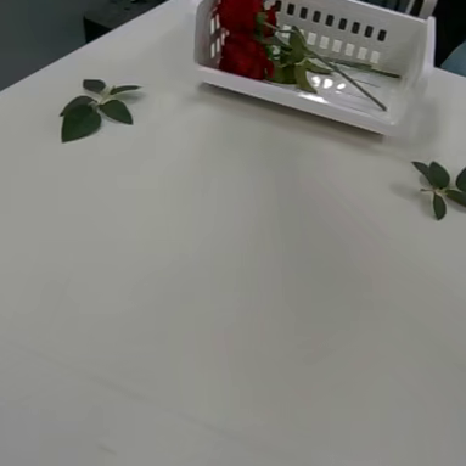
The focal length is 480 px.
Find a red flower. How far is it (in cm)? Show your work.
Location: (240, 7)
Opposite edges: (219, 1), (256, 17)
Apparent size = sqrt((256 - 219)**2 + (17 - 1)**2) = 40 px
True size ~ 6.4 cm
Depth = focal length * true size / apparent size = 480 * 6.4 / 40 = 76.8 cm
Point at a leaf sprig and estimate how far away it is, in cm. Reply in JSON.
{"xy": [438, 181], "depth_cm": 68.3}
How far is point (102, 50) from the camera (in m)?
0.789
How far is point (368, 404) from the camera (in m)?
0.427
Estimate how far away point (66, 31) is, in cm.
251.2
